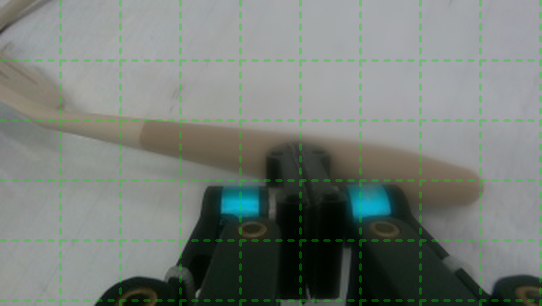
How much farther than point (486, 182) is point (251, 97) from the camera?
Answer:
2.1 inches
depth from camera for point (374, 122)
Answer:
5.1 inches
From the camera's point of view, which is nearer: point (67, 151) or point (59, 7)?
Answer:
Point (67, 151)
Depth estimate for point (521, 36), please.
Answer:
4.7 inches
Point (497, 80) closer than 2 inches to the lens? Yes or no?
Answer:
No
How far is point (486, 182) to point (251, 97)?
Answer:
3.8 inches
